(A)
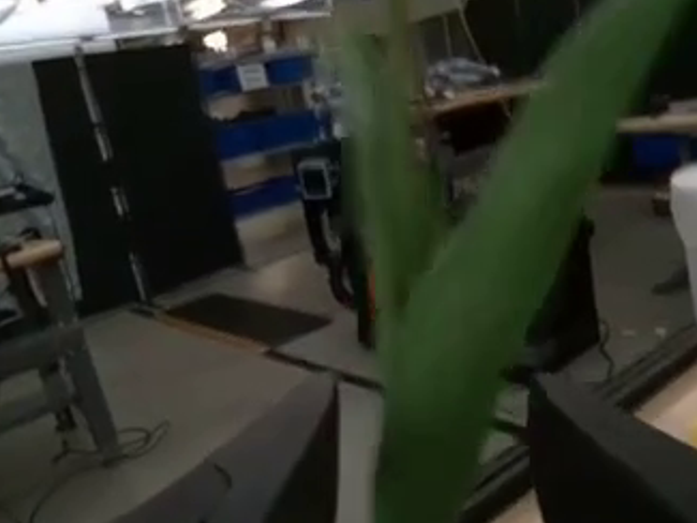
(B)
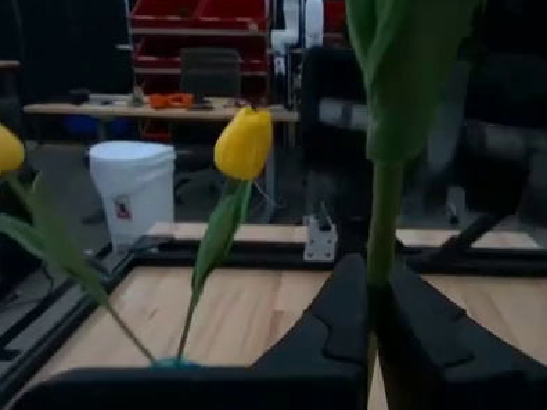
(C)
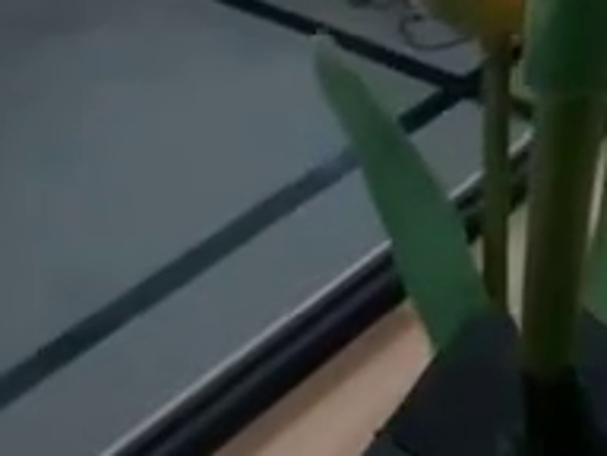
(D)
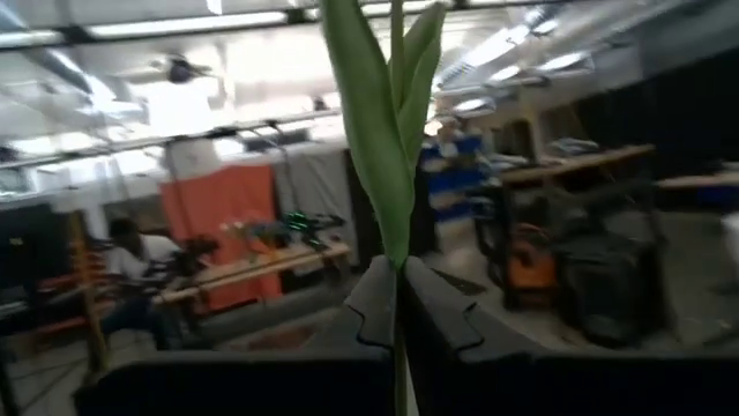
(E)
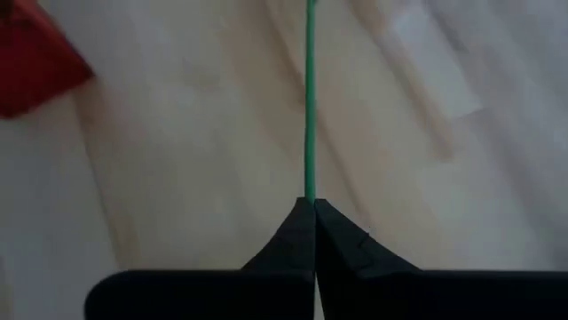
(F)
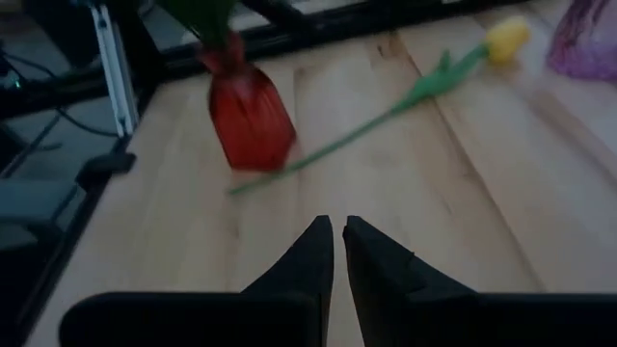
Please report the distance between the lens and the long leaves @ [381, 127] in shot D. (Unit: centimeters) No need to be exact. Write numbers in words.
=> Ten centimetres.
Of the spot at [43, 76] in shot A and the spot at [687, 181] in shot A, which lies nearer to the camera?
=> The spot at [687, 181] in shot A.
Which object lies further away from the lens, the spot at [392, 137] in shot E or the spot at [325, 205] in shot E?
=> The spot at [392, 137] in shot E.
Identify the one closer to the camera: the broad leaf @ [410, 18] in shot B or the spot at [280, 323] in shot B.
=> The broad leaf @ [410, 18] in shot B.
